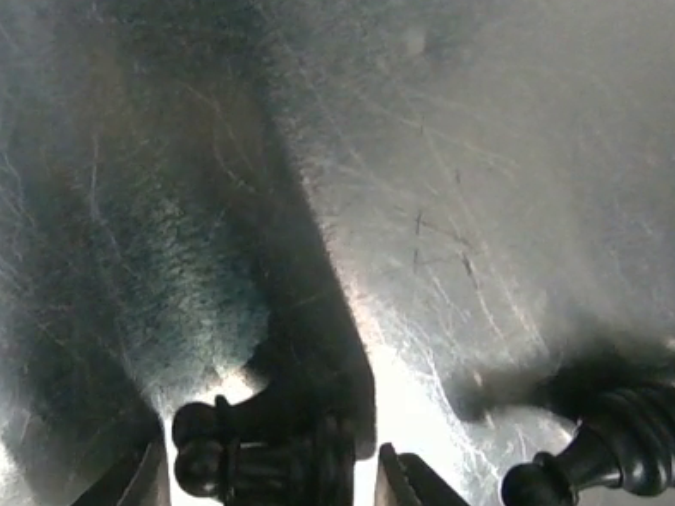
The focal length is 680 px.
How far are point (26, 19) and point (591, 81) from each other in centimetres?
7.0

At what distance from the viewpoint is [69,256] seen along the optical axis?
8.1 centimetres

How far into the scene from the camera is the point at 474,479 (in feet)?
0.360

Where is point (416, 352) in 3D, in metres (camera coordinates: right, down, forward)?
(0.011, 0.014, 0.098)

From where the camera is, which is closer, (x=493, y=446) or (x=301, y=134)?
(x=301, y=134)

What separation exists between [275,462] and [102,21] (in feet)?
0.192

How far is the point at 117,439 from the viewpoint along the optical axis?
0.299 feet

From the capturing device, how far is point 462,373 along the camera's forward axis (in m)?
0.102

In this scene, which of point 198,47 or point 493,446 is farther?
point 493,446

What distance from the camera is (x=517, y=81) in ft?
0.288

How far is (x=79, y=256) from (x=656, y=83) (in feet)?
0.256

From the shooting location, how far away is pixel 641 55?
0.091 m

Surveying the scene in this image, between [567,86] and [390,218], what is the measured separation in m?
0.028

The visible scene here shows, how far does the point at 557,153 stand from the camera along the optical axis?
0.093 metres

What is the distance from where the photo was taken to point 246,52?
78mm

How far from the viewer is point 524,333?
0.334ft

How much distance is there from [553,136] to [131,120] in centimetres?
5.4

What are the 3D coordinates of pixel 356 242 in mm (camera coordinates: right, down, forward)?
(2, -1, 90)

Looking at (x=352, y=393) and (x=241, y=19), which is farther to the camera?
(x=352, y=393)

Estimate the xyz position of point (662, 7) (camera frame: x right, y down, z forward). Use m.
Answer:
(0.041, -0.031, 0.089)

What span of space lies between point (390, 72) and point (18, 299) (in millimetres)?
54
